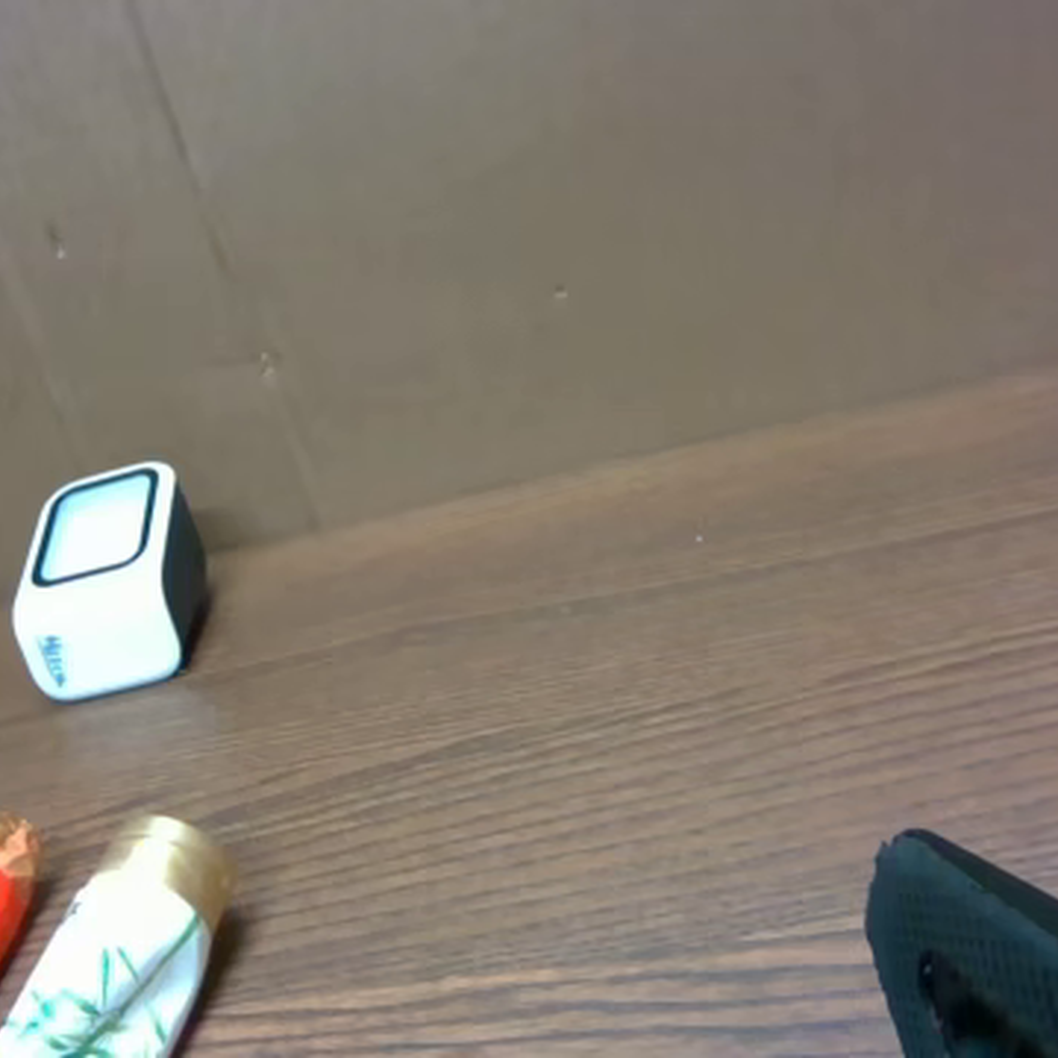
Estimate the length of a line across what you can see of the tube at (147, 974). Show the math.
Physical span ≈ 5.0 cm
Endpoints: (61, 925), (196, 1003)
Span in the image = √((196 − 61)² + (1003 − 925)²) = 156 px
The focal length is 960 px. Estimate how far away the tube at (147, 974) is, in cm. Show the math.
Distance = focal length × physical span / span in the image = 960 × 5.0 / 156 = 30.8 cm
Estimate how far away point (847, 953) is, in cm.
27.5
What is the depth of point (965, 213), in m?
0.550
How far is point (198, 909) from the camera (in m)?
0.318
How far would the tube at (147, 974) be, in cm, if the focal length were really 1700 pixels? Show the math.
Distance = focal length × physical span / span in the image = 1700 × 5.0 / 156 = 54.5 cm
